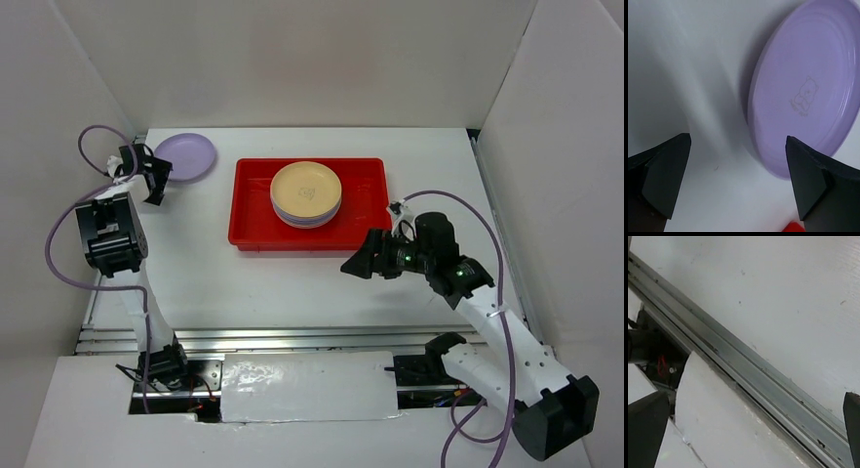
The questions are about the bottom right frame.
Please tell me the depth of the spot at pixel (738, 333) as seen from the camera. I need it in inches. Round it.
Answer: Roughly 17 in
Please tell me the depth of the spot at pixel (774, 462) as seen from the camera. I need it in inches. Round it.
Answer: Roughly 15 in
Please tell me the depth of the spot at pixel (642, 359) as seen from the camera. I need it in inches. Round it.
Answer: Roughly 22 in
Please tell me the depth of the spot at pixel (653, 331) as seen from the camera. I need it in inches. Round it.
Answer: Roughly 23 in
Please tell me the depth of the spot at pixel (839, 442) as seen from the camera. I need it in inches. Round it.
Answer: Roughly 13 in
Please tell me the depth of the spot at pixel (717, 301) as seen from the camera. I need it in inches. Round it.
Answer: Roughly 18 in
